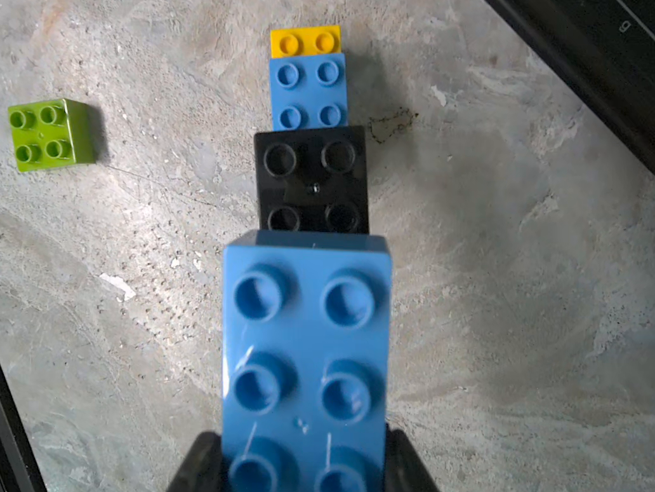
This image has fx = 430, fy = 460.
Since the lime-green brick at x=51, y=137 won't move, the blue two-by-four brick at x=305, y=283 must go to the left in the image to meet it.
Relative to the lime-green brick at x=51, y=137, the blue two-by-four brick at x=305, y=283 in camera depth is closer.
